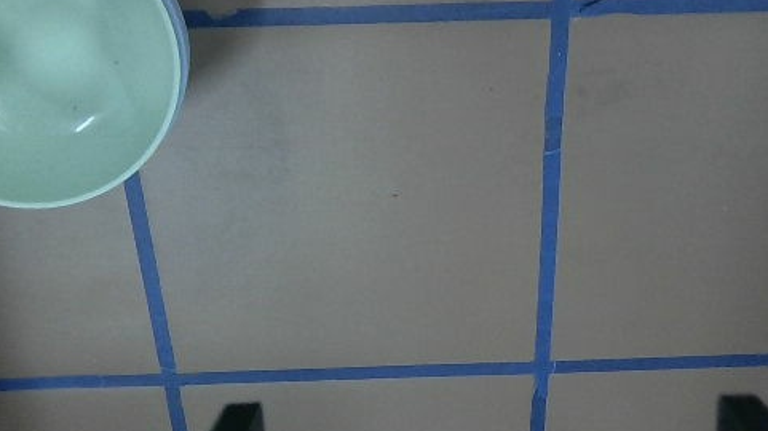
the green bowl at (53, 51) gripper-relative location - left 21.3 centimeters, up 8.3 centimeters, forward 24.4 centimeters
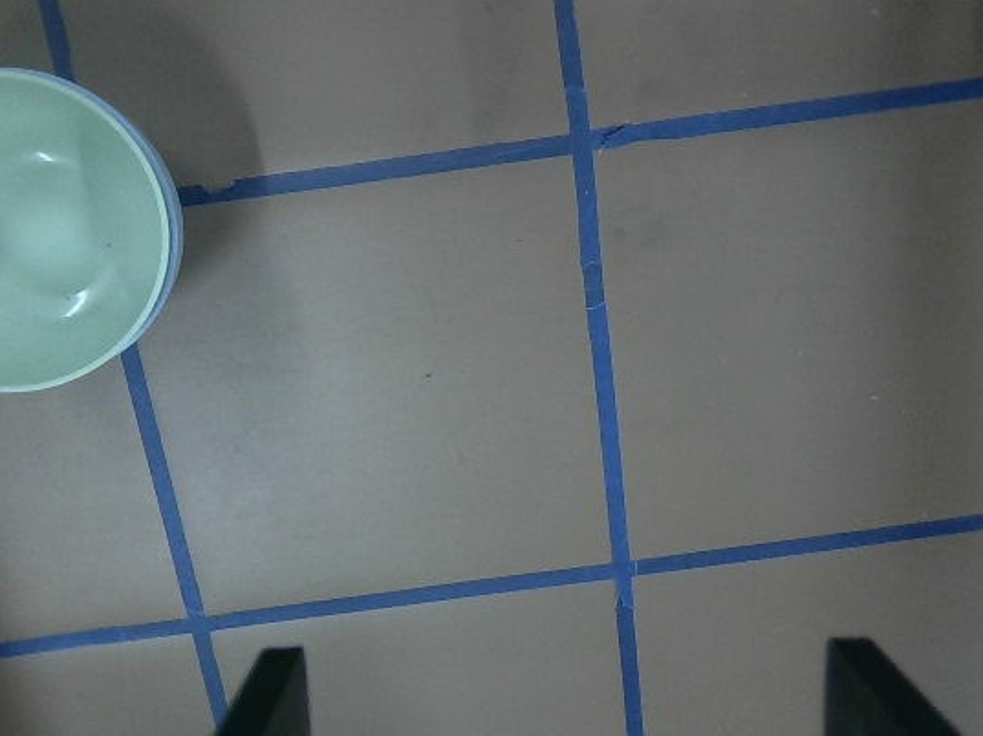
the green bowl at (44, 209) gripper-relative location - left 23.6 centimeters, up 10.0 centimeters, forward 27.0 centimeters
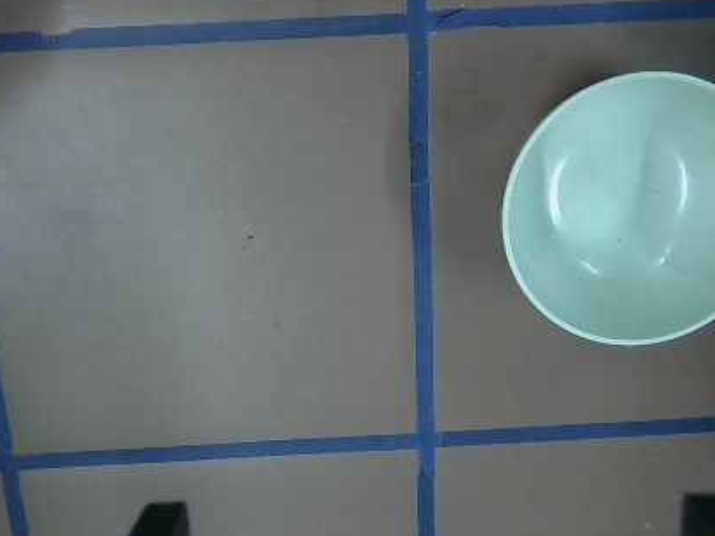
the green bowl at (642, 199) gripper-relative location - right 13.4 centimeters, up 4.0 centimeters, forward 28.3 centimeters
